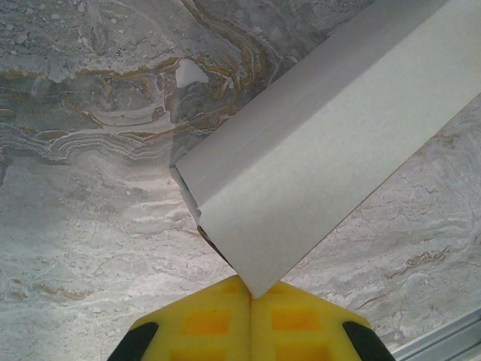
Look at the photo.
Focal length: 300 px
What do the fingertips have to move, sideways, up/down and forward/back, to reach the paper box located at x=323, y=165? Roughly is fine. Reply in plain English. Approximately 2 cm to the right, 4 cm up and 1 cm forward.
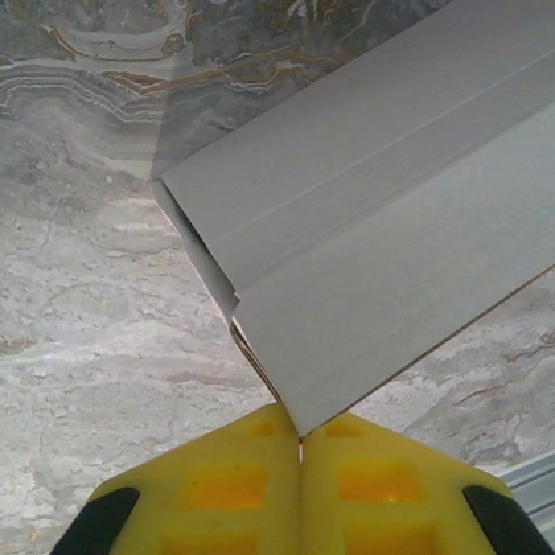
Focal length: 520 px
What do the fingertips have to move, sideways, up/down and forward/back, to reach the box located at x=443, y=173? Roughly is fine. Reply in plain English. Approximately 3 cm to the right, 4 cm up and 3 cm forward.
